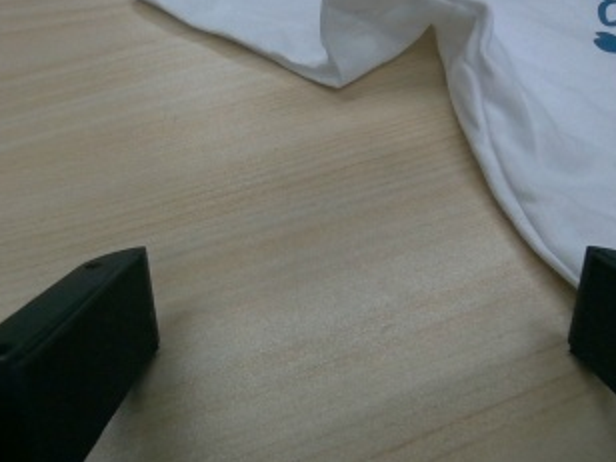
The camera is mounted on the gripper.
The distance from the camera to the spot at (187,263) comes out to 10.9 cm.
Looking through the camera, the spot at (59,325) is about 6.2 cm away.
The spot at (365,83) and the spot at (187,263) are 8.2 cm apart.
